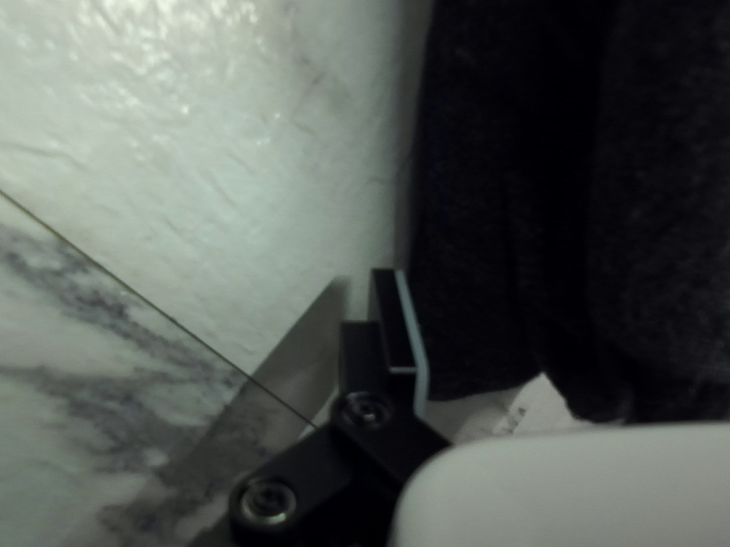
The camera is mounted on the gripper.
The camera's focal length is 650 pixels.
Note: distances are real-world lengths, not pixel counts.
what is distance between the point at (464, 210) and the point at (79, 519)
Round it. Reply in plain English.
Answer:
Straight line: 0.11 meters.
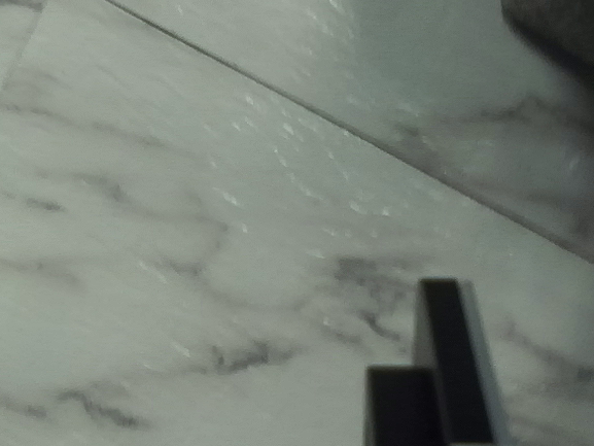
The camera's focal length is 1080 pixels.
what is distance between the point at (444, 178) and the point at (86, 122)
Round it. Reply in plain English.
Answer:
Straight line: 0.13 meters.
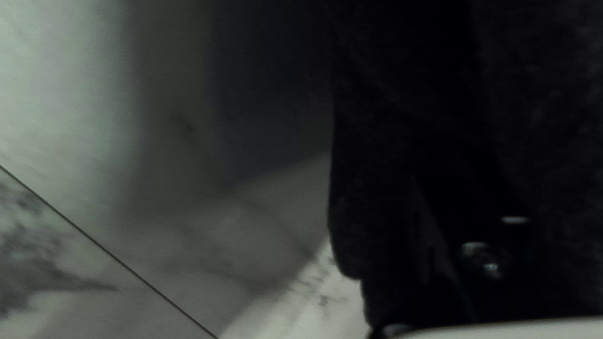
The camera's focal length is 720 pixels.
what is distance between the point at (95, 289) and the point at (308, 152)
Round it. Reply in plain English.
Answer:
Straight line: 0.09 meters.
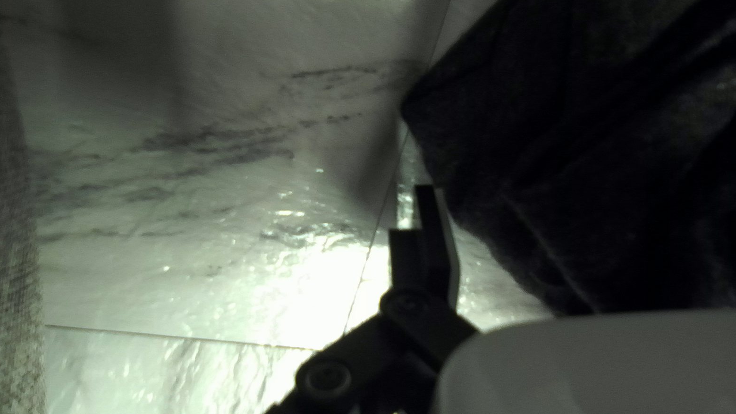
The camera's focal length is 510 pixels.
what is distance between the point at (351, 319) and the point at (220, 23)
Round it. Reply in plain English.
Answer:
Straight line: 0.10 meters.
